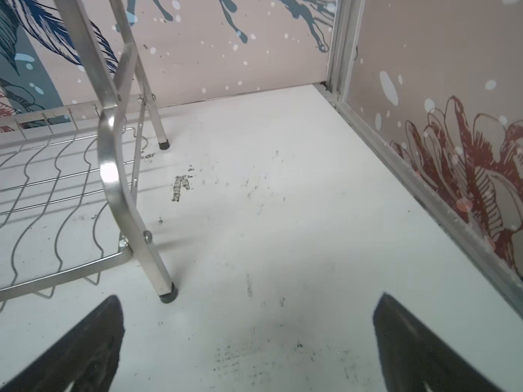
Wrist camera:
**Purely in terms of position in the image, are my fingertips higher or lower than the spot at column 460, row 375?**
higher

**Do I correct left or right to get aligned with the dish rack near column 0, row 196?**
left

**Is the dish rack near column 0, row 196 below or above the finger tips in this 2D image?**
above

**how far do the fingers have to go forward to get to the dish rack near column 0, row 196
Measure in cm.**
23.2 cm

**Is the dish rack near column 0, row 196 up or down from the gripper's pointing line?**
down

